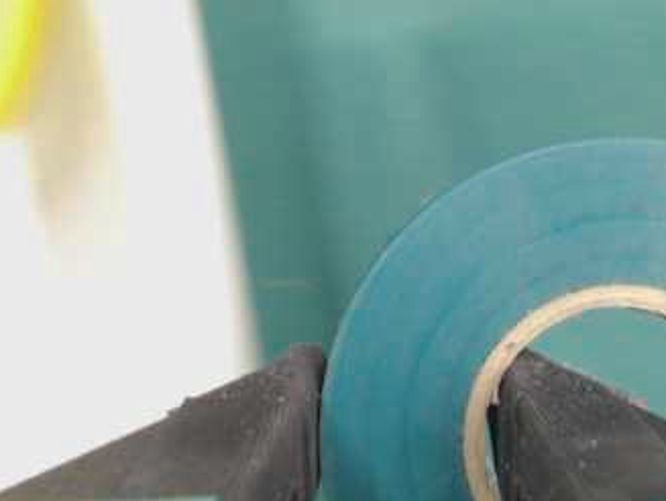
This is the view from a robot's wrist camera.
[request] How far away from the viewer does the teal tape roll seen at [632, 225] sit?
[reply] Roughly 14.9 centimetres.
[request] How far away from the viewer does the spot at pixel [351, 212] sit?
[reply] Roughly 22.5 centimetres.
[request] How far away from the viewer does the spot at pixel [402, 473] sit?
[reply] Roughly 15.2 centimetres.
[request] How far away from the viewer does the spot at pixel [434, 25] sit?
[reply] Roughly 22.2 centimetres.
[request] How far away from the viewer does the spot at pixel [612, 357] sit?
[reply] Roughly 22.2 centimetres.
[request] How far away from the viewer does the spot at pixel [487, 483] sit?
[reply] Roughly 15.1 centimetres.
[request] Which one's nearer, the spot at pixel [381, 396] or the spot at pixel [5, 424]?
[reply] The closer one is the spot at pixel [381, 396].
